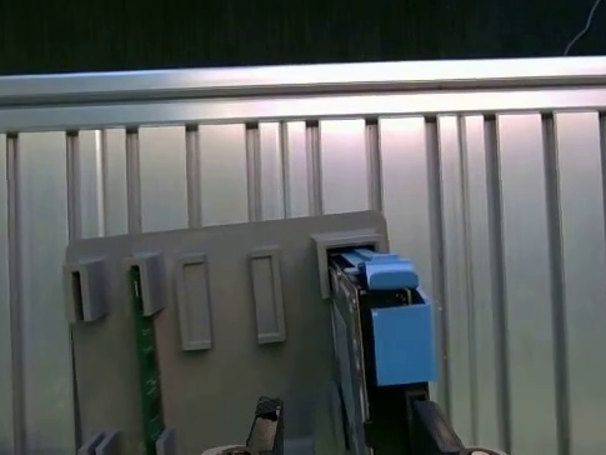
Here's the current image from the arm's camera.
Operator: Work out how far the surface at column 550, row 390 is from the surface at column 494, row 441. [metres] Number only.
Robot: 0.051
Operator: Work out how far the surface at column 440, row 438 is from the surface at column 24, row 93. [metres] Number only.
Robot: 0.329
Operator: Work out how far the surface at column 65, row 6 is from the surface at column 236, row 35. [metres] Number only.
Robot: 0.398
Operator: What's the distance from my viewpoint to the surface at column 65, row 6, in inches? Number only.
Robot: 43.9
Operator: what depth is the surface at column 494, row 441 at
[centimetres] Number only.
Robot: 32.9
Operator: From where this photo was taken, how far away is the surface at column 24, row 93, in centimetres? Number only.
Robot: 32.5
